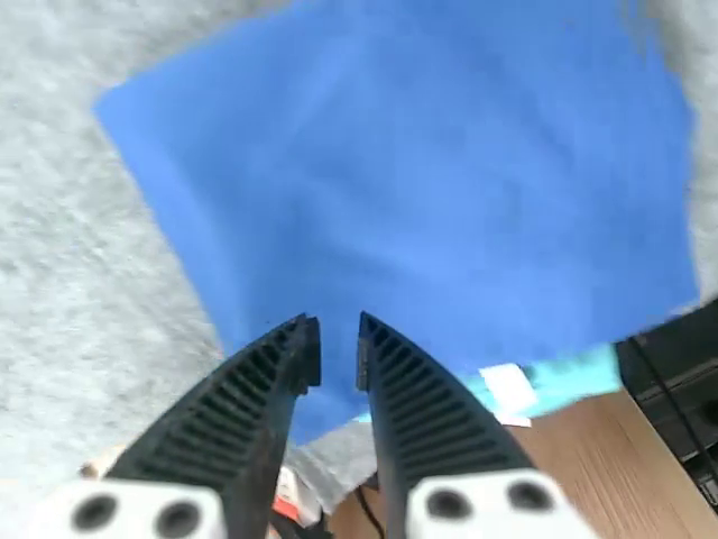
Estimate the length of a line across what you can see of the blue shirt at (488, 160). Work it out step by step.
True span ≈ 21.0 cm
Edge pixels: (181, 260), (685, 97)
Apparent span = √((685 - 181)² + (260 - 97)²) = 530 px
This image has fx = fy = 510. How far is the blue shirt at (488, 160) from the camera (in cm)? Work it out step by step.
Distance = focal length × true span / apparent span = 510 × 21.0 / 530 = 20.2 cm
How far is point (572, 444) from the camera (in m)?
0.36
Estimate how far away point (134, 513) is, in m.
0.07
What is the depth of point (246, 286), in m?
0.23
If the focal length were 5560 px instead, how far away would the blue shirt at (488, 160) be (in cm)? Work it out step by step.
Distance = focal length × true span / apparent span = 5560 × 21.0 / 530 = 220.3 cm
